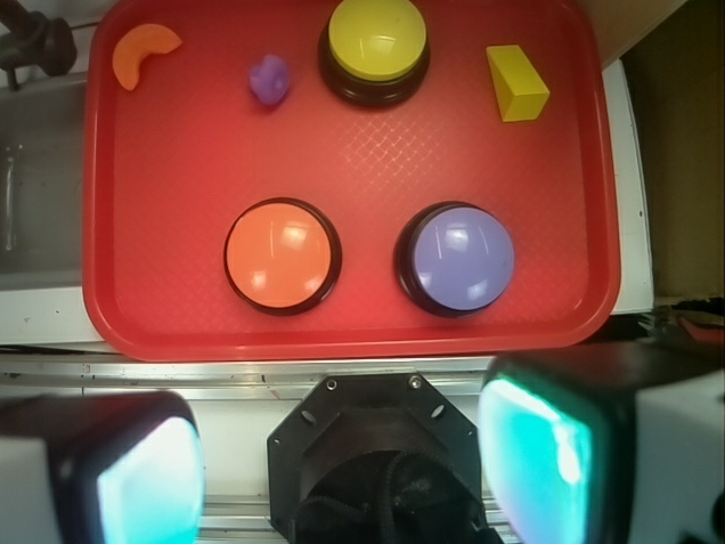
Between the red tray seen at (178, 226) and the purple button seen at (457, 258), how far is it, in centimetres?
It's about 20.5 cm.
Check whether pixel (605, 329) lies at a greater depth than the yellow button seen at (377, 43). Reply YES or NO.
YES
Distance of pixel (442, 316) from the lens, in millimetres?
Roughly 284 mm.
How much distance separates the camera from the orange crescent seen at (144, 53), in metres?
The depth is 0.275 m.
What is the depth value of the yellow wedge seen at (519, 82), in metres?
Its depth is about 0.280 m.
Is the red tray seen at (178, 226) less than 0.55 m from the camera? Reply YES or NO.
YES
